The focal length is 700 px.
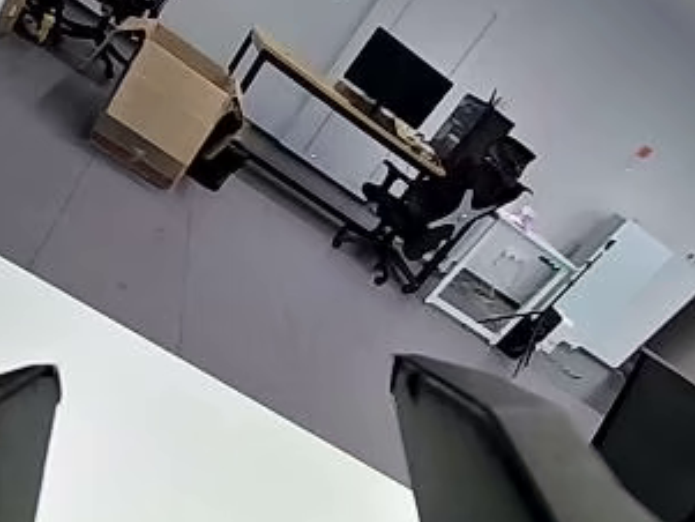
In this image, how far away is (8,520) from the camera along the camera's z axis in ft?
0.26

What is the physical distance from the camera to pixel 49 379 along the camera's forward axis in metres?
0.10

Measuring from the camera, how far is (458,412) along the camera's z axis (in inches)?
3.02

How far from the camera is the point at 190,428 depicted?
0.44 meters

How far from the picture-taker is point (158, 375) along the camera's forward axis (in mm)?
462

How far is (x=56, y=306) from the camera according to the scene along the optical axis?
1.479ft

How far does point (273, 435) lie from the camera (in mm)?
491
